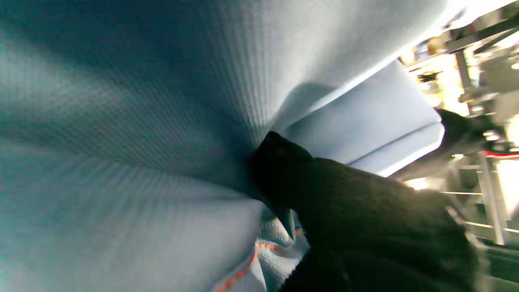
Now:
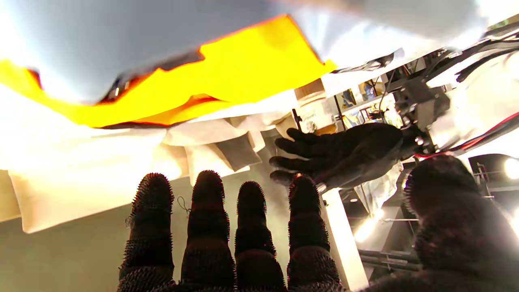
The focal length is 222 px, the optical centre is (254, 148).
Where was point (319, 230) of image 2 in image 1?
on the gripper
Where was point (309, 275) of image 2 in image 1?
on the gripper
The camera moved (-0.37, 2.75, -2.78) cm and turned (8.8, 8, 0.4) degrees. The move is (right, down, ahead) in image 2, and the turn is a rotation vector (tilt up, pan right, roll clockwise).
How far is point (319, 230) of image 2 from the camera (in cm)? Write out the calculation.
Same point in image 1: it moves with the camera, so can't triangulate
Depth ≈ 10.7 cm
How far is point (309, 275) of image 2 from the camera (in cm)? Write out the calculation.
Same point in image 1: it moves with the camera, so can't triangulate
Depth ≈ 8.8 cm
